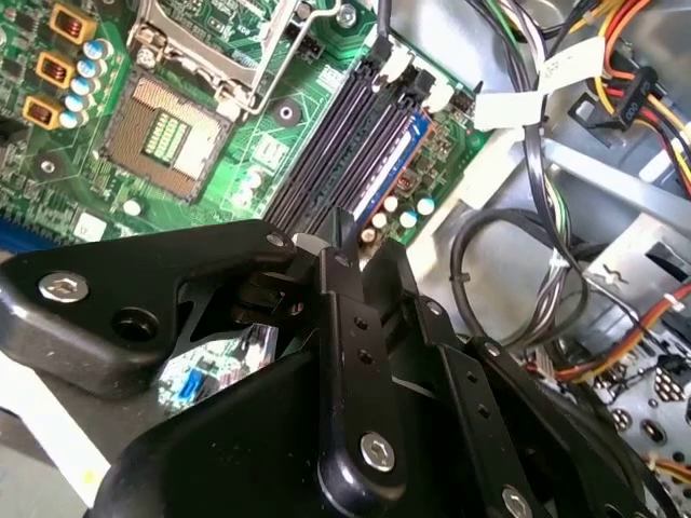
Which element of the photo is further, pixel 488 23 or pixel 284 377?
pixel 488 23

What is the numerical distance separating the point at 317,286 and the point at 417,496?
0.05m

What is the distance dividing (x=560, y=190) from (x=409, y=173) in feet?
0.27

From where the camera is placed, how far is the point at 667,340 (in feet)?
0.75

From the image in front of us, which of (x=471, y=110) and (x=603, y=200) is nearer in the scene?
(x=471, y=110)

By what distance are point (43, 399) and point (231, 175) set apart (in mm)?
140

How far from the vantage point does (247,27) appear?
0.16 m

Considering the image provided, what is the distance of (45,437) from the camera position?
2.45 inches

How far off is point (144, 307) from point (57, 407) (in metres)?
0.02

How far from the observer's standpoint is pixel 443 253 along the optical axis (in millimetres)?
228

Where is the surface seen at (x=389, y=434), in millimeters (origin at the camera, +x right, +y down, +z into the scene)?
(7, 28, 67)

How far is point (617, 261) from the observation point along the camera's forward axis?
0.563 ft

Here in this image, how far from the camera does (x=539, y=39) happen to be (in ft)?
0.52

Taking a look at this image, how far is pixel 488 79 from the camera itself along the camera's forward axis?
0.18 metres

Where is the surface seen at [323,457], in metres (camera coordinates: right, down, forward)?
(-0.003, 0.029, 0.063)

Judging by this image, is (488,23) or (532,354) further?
(532,354)

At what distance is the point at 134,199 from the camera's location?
191 millimetres
